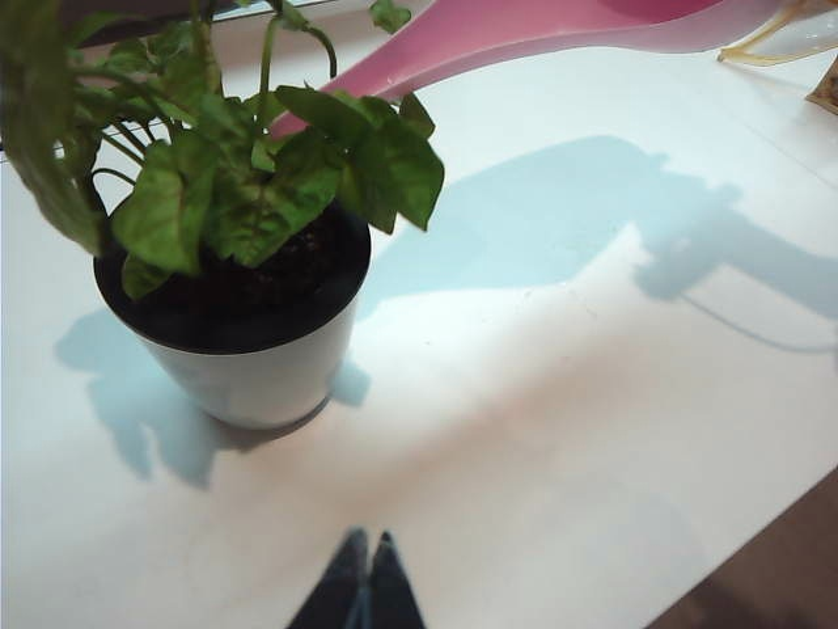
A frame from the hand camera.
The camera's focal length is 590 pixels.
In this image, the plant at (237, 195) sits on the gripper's left.
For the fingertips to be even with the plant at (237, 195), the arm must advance 0.145 m.
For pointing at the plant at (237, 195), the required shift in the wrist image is up.
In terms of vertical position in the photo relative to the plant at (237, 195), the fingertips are further down.
